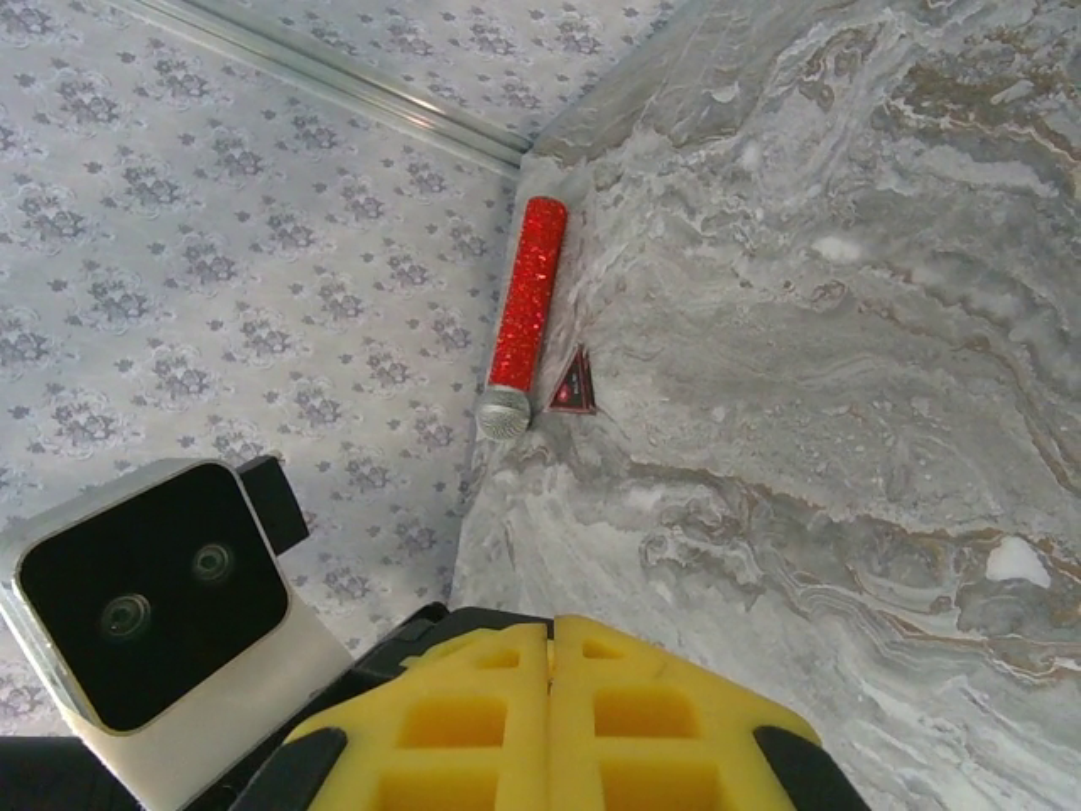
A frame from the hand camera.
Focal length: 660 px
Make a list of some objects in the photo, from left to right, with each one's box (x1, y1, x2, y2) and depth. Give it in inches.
1. red glitter microphone: [478, 198, 568, 439], 22.9 in
2. red triangular object: [549, 345, 596, 414], 21.5 in

